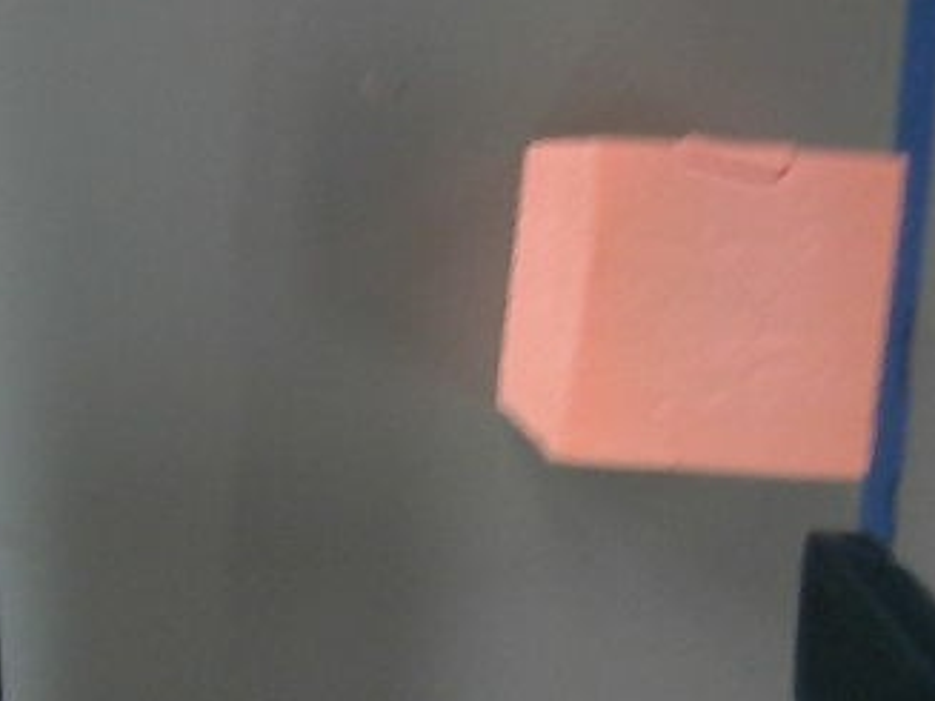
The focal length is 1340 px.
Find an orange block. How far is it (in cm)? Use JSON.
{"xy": [696, 278], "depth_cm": 25.1}
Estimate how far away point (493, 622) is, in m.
0.315
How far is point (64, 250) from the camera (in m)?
0.305
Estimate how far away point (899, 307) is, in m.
0.313
